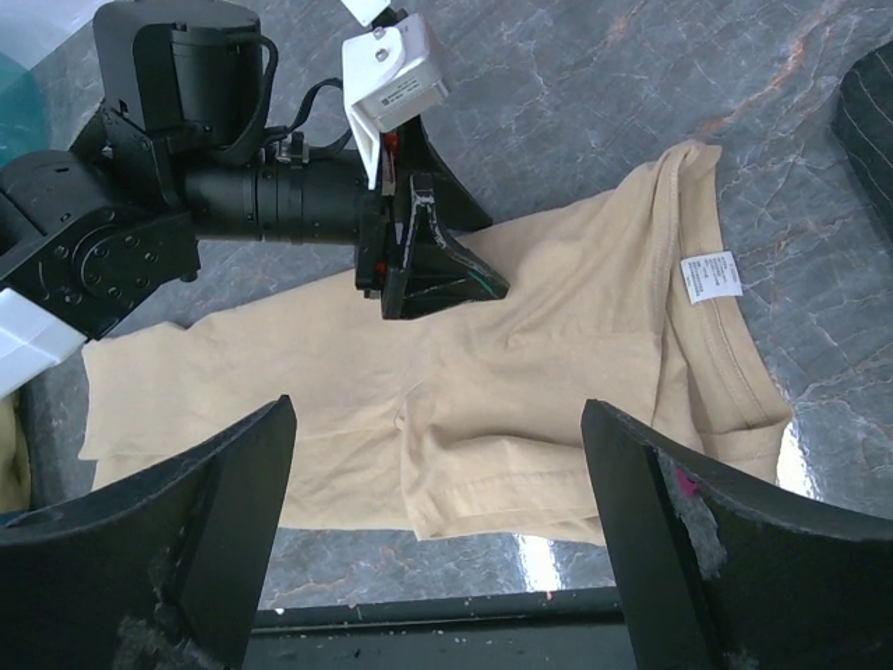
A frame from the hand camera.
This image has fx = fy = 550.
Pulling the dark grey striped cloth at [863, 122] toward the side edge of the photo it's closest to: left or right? right
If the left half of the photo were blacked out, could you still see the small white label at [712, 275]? yes
